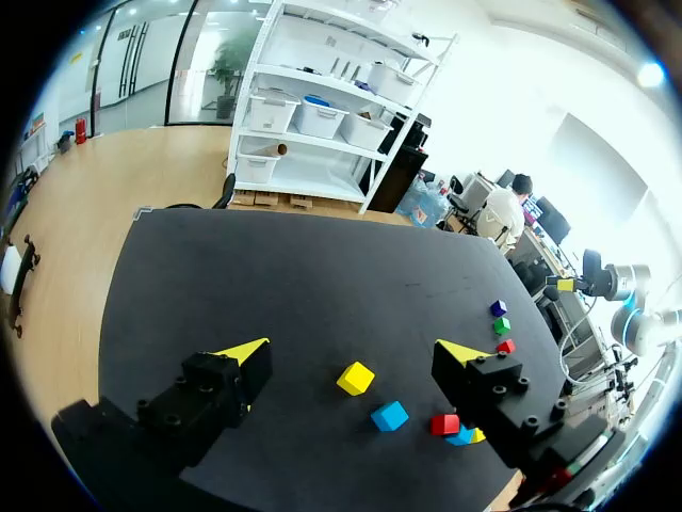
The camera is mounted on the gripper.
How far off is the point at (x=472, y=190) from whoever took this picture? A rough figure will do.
276cm.
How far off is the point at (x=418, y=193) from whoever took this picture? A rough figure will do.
210cm.
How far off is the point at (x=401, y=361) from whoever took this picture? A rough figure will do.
31cm.
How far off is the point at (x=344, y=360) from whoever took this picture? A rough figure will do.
28cm.
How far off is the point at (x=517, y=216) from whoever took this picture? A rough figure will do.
166cm.
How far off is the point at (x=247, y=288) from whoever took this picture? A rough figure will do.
30cm.
